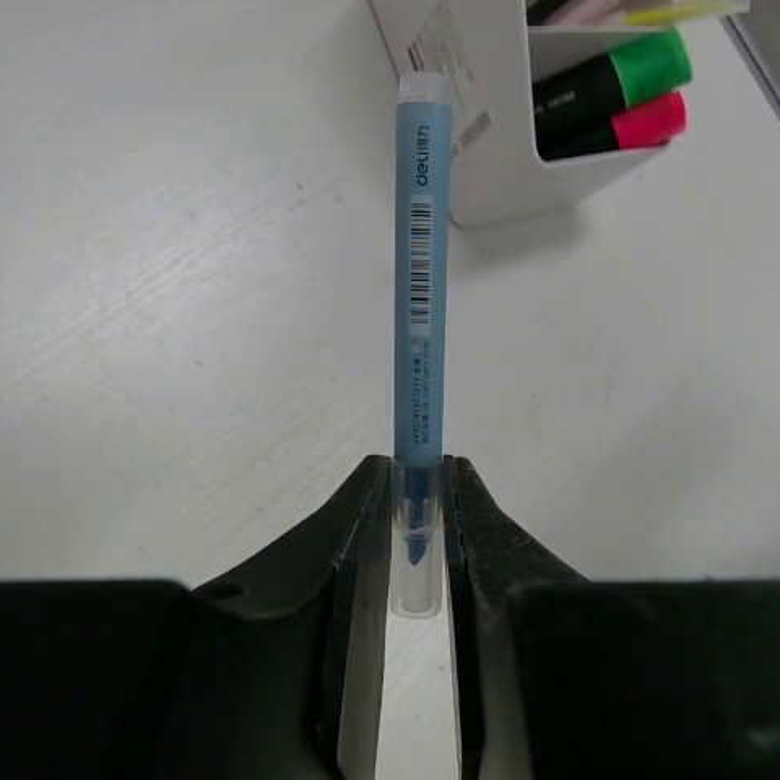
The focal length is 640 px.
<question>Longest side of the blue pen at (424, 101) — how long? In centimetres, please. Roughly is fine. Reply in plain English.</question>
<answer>At its longest, the blue pen at (424, 101) measures roughly 12 centimetres.</answer>
